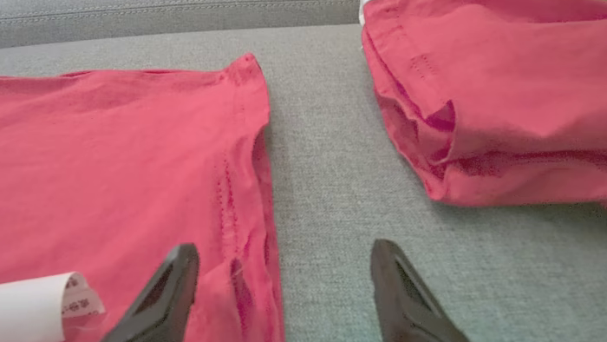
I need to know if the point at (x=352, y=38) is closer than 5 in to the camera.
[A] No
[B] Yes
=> A
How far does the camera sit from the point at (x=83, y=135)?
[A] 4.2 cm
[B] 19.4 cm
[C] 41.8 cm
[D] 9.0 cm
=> B
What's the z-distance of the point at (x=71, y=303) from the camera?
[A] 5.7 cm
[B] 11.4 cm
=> B
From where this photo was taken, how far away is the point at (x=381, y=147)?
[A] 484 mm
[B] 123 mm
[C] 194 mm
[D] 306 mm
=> C
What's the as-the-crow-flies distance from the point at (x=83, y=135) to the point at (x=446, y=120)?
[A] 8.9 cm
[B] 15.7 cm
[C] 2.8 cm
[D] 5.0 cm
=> B
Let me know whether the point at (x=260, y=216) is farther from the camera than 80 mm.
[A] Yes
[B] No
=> A
